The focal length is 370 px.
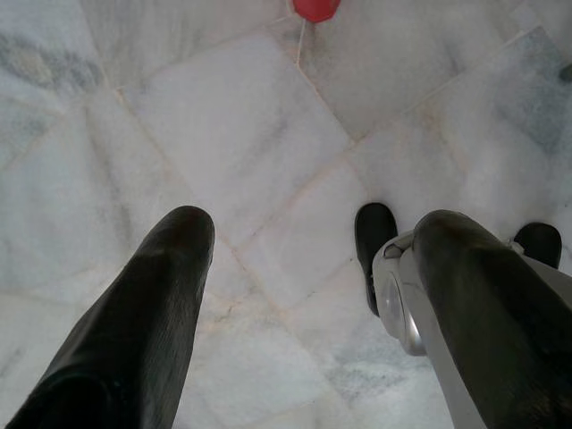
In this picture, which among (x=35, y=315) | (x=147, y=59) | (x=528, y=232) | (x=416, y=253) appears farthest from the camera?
(x=35, y=315)

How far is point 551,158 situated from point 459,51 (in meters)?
0.230

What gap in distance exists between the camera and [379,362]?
63.9 centimetres

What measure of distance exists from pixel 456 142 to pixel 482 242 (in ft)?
1.925

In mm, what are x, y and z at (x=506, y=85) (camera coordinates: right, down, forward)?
(349, -206, 591)

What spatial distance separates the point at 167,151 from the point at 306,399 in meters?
0.519

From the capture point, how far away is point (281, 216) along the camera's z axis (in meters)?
0.642

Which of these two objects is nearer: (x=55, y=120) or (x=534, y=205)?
(x=534, y=205)

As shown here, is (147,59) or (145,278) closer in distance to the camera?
(145,278)

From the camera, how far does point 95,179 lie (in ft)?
2.240

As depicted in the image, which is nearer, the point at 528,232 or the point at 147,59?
the point at 528,232

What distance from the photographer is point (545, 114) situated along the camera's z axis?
1.926 feet

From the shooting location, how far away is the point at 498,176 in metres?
0.600

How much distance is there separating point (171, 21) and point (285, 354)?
634 mm

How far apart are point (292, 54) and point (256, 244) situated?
33.7 cm

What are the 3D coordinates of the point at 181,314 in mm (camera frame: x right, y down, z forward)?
(-22, 21, 73)

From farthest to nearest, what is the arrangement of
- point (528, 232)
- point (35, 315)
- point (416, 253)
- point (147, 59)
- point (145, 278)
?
point (35, 315)
point (147, 59)
point (528, 232)
point (416, 253)
point (145, 278)

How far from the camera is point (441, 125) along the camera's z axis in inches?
23.83

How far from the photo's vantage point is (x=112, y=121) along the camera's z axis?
671mm

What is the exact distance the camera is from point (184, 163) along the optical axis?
25.80 inches

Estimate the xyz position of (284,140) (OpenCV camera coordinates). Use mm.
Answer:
(-13, -123, 633)

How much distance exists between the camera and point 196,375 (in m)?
0.681

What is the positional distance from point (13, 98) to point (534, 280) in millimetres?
895
